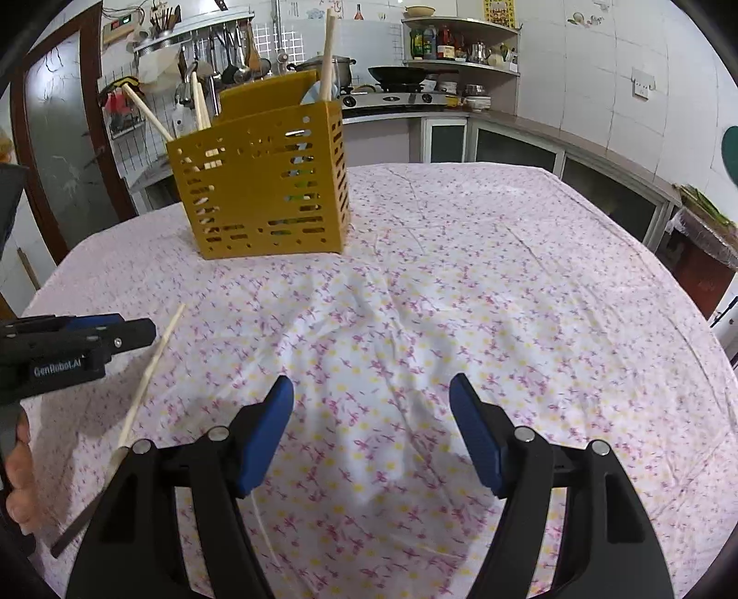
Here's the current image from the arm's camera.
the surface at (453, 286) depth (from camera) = 202 millimeters
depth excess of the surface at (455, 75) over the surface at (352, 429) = 1290 millimeters
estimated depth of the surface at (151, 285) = 229 millimeters
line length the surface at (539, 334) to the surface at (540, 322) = 12 millimeters
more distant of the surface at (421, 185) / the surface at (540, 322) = The surface at (421, 185)
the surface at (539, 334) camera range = 164 millimeters
